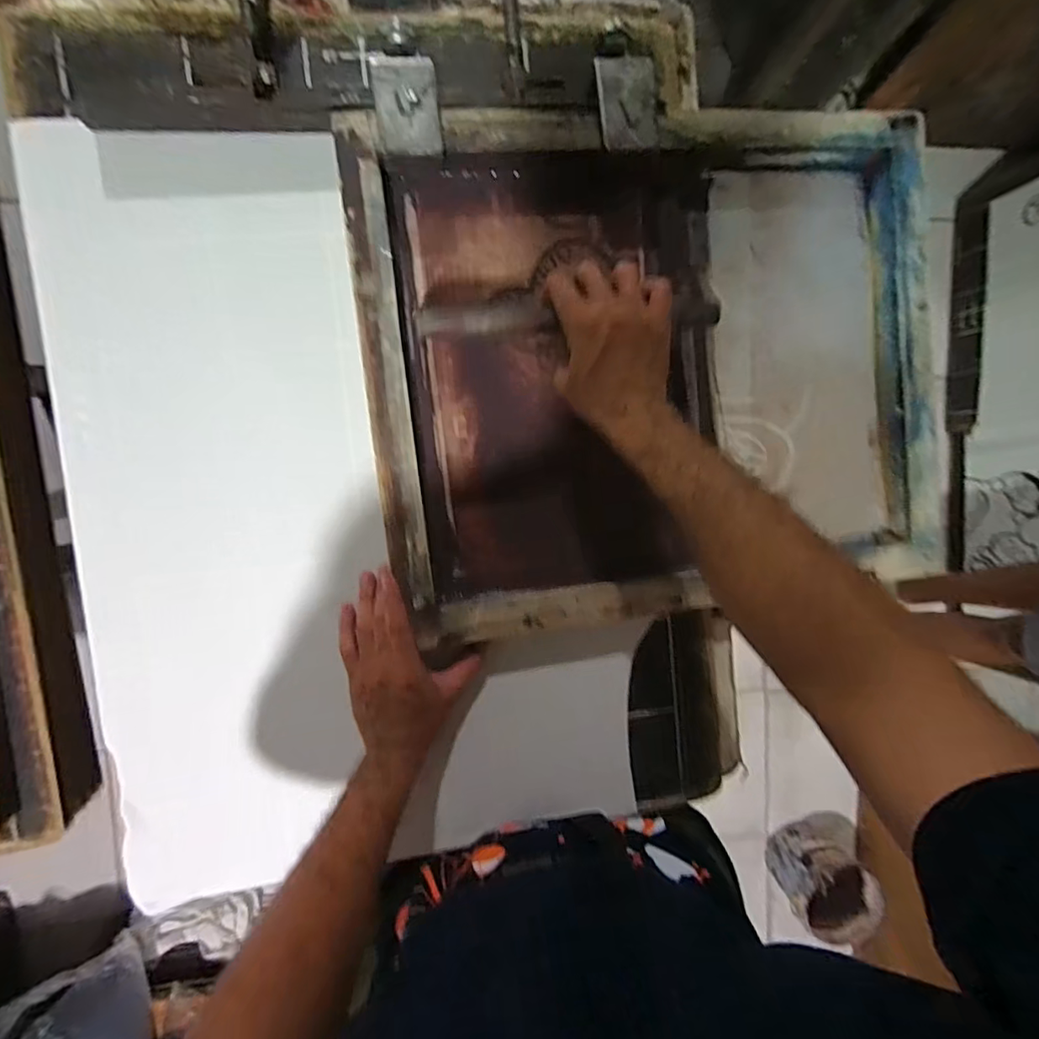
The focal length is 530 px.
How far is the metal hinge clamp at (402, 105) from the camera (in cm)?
44.6
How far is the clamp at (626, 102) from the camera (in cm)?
47.0
